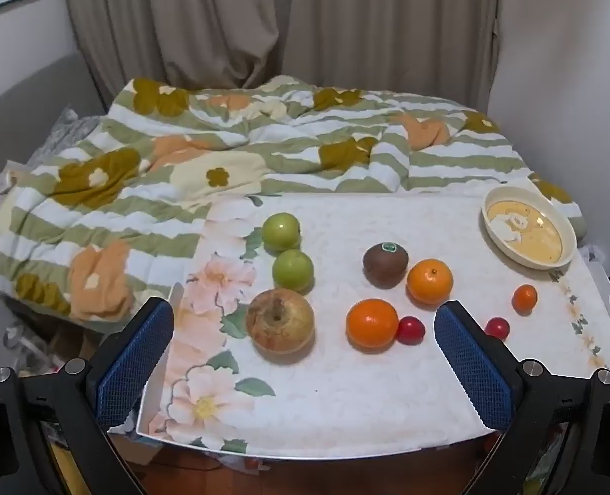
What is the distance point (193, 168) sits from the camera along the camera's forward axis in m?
0.82

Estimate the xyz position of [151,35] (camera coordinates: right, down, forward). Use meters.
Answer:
(-0.750, -0.990, 1.082)

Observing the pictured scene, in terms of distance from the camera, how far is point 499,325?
12.48 inches

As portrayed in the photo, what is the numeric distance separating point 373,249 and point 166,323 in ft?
1.05

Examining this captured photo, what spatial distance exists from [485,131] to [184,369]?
4.226 ft

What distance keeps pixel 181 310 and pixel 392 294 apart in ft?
0.89

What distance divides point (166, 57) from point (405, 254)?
1403mm

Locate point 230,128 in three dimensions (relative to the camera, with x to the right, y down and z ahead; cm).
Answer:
(-26.2, -41.0, 99.4)

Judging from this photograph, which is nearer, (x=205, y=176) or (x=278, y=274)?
(x=278, y=274)

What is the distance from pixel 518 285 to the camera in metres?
0.38

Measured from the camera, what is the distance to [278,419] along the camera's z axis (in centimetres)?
28.5

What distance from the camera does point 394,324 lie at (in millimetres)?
319

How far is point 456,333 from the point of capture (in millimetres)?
94

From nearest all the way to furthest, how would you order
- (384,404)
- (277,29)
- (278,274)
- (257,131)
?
(384,404) < (278,274) < (257,131) < (277,29)

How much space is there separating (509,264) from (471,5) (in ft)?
4.65

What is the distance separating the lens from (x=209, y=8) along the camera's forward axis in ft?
3.33

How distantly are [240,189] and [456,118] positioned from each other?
2.969 ft

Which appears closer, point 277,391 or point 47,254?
point 277,391

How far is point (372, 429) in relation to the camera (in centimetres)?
27.3

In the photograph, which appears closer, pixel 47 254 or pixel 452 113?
pixel 47 254

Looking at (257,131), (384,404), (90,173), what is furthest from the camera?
(257,131)

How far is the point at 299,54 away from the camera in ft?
4.19

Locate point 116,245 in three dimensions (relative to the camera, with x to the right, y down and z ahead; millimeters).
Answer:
(-481, 8, 686)
